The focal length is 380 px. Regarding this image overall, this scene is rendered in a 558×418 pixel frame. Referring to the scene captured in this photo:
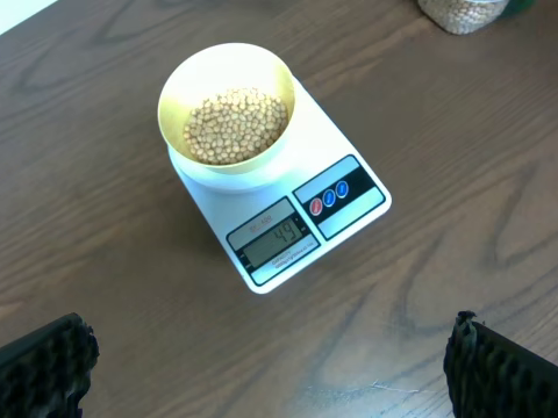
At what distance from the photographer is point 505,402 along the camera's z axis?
76mm

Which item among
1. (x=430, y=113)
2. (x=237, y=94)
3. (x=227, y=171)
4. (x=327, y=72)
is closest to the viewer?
(x=227, y=171)

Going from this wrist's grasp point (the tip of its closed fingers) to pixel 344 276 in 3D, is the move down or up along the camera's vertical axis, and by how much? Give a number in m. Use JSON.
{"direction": "down", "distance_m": 0.027}

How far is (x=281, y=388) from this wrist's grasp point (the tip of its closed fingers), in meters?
0.246

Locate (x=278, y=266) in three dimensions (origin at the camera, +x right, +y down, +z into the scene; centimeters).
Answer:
(-0.1, 5.0, 33.0)

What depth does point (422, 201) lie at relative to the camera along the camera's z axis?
0.353 m

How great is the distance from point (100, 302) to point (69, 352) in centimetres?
29.9

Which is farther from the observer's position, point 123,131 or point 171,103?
point 123,131

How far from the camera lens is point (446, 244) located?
13.29 inches

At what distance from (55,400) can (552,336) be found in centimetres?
35.6

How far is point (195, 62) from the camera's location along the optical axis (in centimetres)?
33.3

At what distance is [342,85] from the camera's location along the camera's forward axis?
1.321ft

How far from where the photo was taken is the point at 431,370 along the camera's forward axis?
306 mm

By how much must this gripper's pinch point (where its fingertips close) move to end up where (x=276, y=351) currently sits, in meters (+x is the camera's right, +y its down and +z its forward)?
(0.000, 0.088, 0.227)

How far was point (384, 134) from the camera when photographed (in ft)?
1.244

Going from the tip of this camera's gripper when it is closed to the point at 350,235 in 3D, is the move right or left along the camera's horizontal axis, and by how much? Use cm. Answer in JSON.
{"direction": "right", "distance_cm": 6.5}

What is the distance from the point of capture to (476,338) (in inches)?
3.34

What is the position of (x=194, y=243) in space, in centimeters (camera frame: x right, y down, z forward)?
(-8.1, 3.3, 36.2)

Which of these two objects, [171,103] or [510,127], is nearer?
[171,103]

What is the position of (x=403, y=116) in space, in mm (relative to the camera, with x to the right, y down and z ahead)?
(126, -94, 383)

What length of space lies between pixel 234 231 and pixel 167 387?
0.146m

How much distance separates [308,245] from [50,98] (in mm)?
355

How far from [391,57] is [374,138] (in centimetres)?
10.1

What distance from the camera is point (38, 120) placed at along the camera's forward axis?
1.416 feet

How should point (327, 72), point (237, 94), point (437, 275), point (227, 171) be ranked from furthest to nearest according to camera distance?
point (327, 72), point (237, 94), point (437, 275), point (227, 171)

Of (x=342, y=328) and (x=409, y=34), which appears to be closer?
(x=342, y=328)

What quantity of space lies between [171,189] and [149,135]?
2.86 inches
